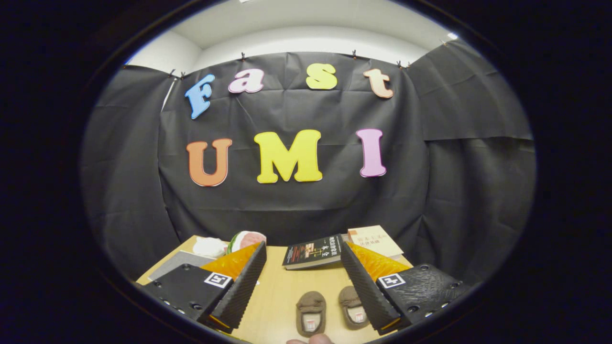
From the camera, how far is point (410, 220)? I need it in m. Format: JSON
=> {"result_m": 0.837}
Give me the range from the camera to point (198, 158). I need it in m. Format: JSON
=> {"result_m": 0.769}
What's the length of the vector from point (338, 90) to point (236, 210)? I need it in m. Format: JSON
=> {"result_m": 1.018}
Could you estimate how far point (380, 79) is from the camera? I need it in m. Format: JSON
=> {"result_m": 0.789}
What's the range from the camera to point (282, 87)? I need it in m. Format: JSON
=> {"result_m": 0.768}
